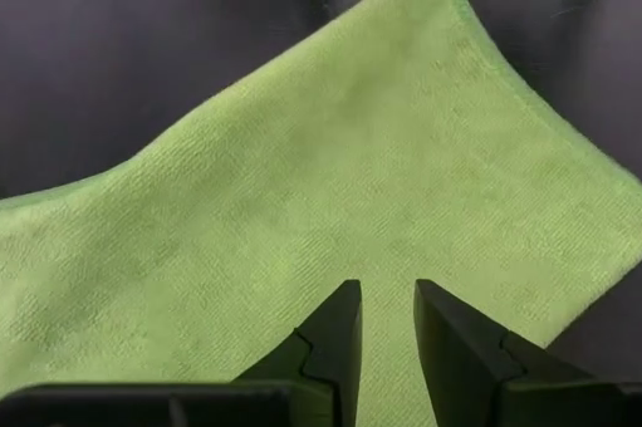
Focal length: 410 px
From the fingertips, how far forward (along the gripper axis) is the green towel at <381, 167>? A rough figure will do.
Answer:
The fingertips would draw even with the green towel at <381, 167> after a forward move of 0.10 metres.
